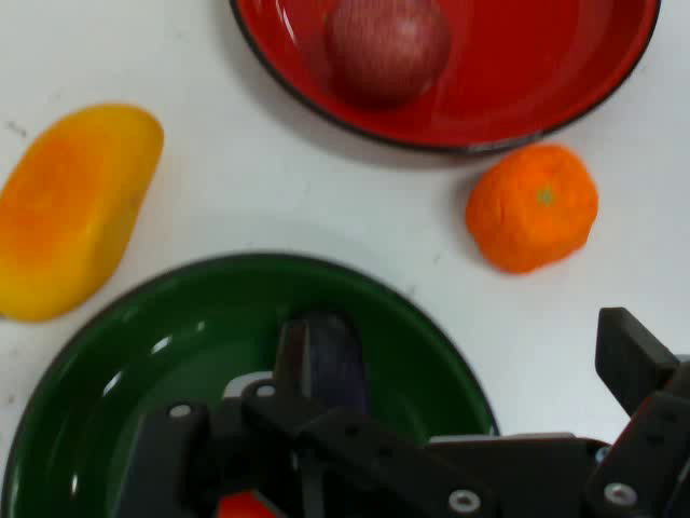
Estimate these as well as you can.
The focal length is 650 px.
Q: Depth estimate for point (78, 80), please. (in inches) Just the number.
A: 14.3
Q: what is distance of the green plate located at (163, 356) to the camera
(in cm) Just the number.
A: 31.3
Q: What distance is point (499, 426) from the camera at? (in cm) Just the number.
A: 31.7
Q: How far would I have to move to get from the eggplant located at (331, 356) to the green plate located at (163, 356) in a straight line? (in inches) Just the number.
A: 3.3
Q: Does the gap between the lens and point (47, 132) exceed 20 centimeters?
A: Yes.
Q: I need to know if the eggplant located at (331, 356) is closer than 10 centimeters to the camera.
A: No.
